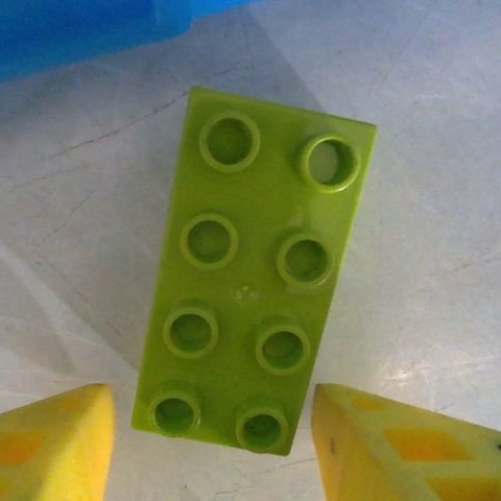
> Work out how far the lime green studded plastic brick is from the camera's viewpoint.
7 cm
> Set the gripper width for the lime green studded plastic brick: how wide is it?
3 cm
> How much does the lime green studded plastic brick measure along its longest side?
6 cm
